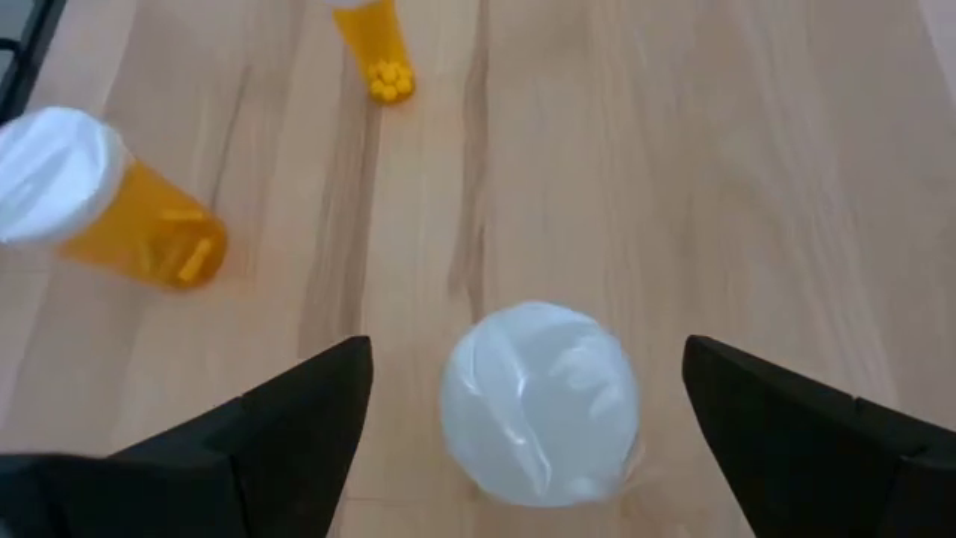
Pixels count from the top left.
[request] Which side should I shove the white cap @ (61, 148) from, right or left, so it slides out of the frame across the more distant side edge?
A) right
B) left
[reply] B) left
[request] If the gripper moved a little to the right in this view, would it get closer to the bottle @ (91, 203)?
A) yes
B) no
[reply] B) no
